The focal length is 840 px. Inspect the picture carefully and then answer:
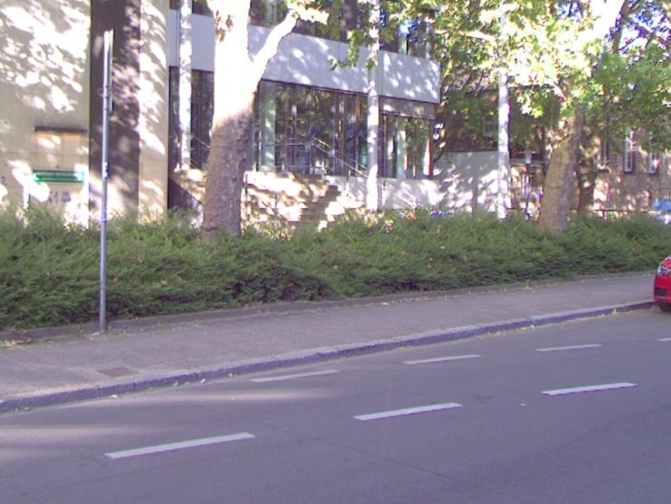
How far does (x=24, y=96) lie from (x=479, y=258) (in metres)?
9.59

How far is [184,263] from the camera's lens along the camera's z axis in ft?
34.7

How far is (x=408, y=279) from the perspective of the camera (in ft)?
45.0

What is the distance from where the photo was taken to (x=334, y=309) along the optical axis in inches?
452

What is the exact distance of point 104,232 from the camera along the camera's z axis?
11118mm

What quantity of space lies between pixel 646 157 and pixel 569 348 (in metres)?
49.7

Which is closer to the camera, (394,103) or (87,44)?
(87,44)

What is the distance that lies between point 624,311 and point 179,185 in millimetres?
11063

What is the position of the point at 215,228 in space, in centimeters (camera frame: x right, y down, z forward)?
(-165, -31, 1136)

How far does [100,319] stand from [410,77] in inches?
1038

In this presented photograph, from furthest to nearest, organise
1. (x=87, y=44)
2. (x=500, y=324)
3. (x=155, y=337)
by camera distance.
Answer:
(x=87, y=44)
(x=500, y=324)
(x=155, y=337)

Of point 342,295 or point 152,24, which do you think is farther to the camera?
point 152,24

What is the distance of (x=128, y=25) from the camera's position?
18.5m

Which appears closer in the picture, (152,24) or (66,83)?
(66,83)

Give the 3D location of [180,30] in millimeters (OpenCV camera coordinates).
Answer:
(-3943, -5415, 20849)

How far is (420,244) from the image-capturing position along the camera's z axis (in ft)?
48.3

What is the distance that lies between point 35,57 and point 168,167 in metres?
4.88

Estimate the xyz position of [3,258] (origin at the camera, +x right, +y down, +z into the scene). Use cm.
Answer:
(-375, 8, 913)

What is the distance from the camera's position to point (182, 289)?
33.2ft

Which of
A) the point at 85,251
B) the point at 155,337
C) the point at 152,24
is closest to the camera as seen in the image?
the point at 155,337

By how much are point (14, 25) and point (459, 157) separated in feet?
105

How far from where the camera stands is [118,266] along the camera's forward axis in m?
9.74

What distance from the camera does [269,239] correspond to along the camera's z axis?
11.6 meters
